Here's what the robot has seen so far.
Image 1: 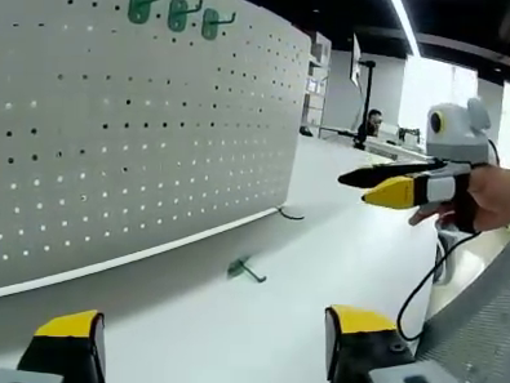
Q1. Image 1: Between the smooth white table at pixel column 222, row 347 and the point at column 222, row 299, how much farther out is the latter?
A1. It's 6.7 cm farther away.

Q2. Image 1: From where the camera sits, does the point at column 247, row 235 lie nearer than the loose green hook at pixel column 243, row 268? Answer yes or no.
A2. no

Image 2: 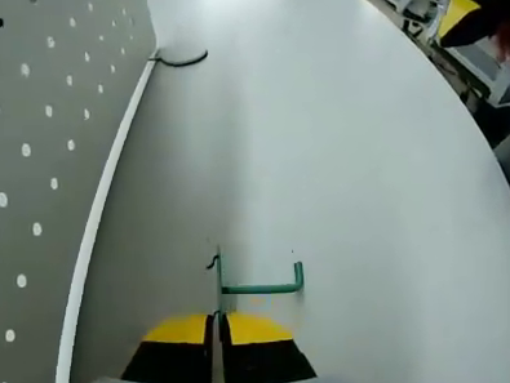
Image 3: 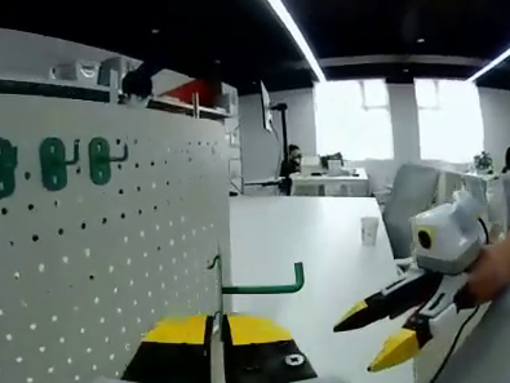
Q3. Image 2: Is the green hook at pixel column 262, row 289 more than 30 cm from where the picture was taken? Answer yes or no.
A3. no

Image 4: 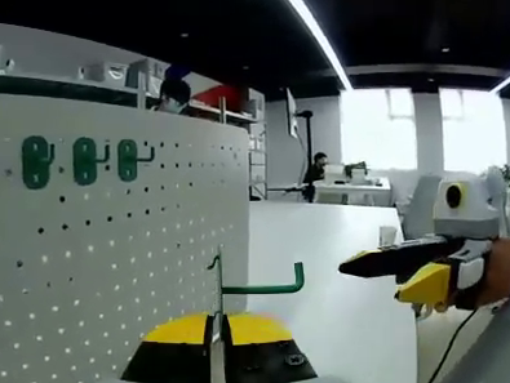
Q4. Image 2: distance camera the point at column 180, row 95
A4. Roughly 22.1 cm.

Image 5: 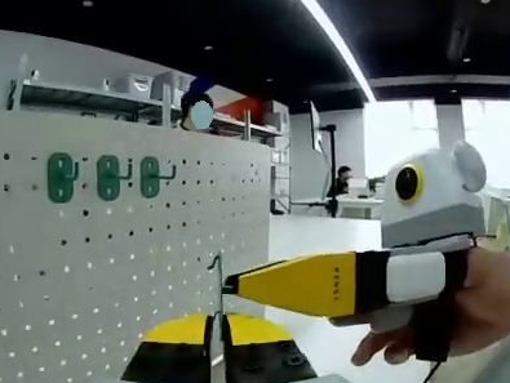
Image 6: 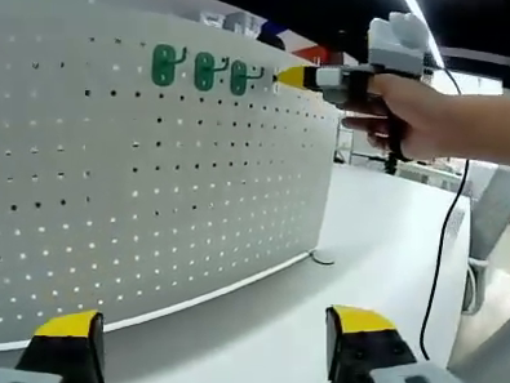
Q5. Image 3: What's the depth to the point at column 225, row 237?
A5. I'd say 47.9 cm.

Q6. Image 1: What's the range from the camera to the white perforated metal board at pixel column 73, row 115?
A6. The white perforated metal board at pixel column 73, row 115 sits about 21.6 cm away.

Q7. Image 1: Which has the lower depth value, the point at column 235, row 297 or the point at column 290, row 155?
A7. I'd say the point at column 235, row 297.

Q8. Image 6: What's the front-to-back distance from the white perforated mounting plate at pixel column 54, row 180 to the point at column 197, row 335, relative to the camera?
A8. I'd say 10.9 cm.

